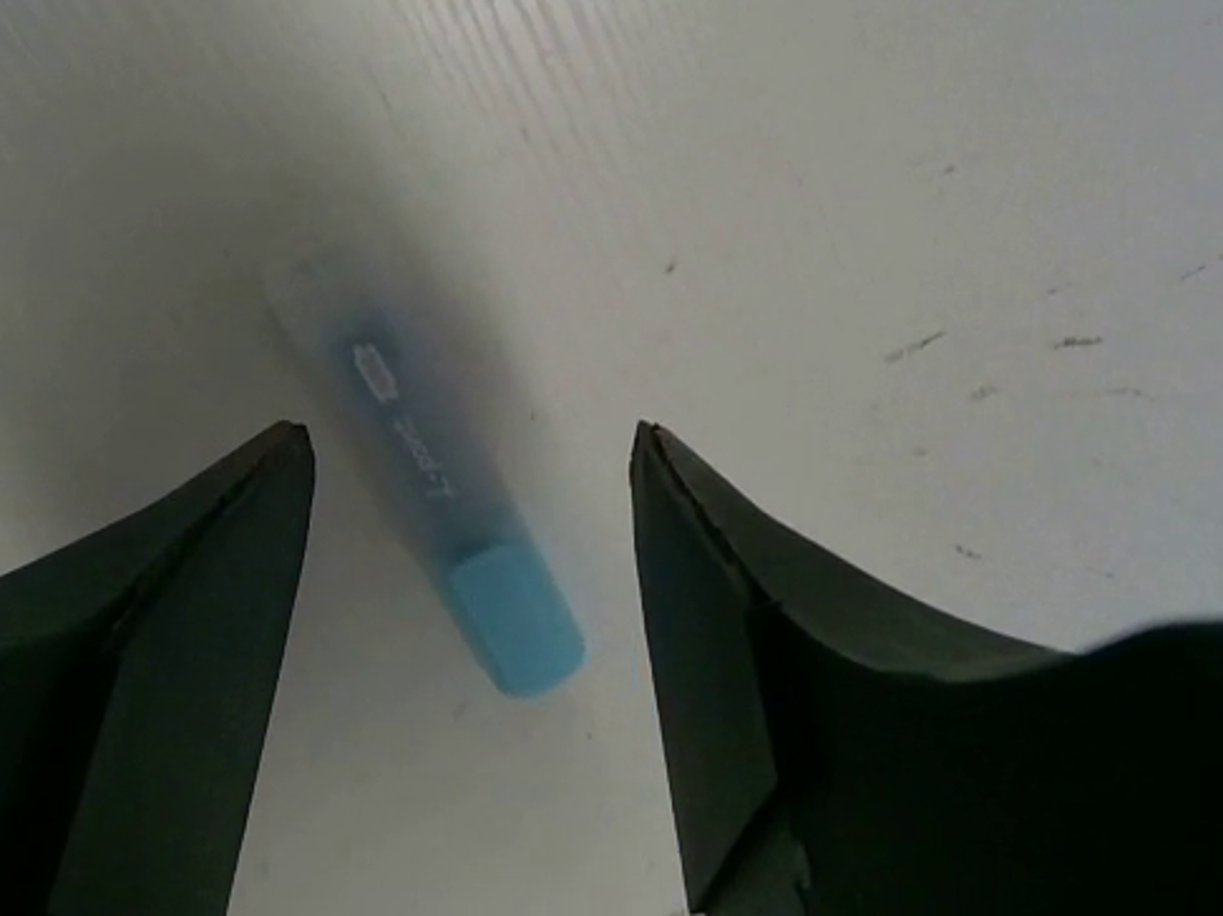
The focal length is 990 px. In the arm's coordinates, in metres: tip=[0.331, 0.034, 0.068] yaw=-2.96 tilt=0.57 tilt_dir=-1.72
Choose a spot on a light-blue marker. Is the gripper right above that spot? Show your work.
Light-blue marker: pixel (340, 300)
Spot straight below the gripper: (422, 317)
Gap right in the picture ~ -0.017 m
Gap up in the picture ~ 0.004 m
Picture right, in the arm's axes = (cos(yaw), sin(yaw)) = (cos(-2.96), sin(-2.96)) = (-0.984, -0.181)
Picture up, in the arm's axes = (-sin(yaw), cos(yaw)) = (0.181, -0.984)
Move = gap right * picture right + gap up * picture up = -0.017 * (-0.984, -0.181) + 0.004 * (0.181, -0.984) = (0.017, -0.001) m
Target = tip + move = (0.331, 0.034) + (0.017, -0.001) = (0.348, 0.033) m
Length of the move = sqrt(0.017**2 + (-0.001)**2) = 0.017 m
Lined up (within 0.02 m)? 0.017 < 0.02, so yes
